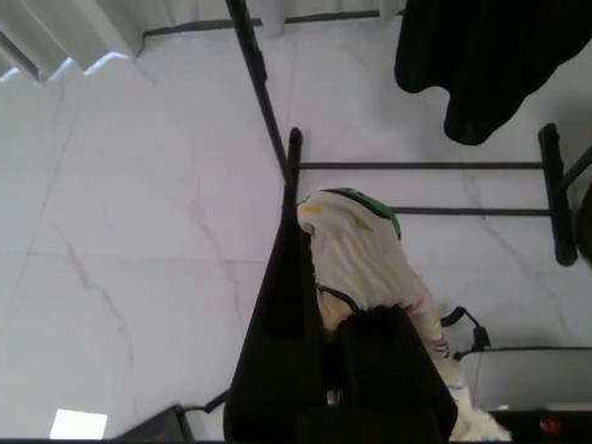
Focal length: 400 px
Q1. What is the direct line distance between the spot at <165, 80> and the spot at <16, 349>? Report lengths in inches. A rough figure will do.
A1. 39 in

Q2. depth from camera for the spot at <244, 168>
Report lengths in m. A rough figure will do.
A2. 1.25 m

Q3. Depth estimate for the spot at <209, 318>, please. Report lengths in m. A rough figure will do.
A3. 1.08 m

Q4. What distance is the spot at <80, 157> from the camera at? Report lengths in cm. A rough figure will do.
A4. 135 cm

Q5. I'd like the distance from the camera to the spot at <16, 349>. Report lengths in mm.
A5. 1107 mm

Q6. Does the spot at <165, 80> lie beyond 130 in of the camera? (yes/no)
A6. no

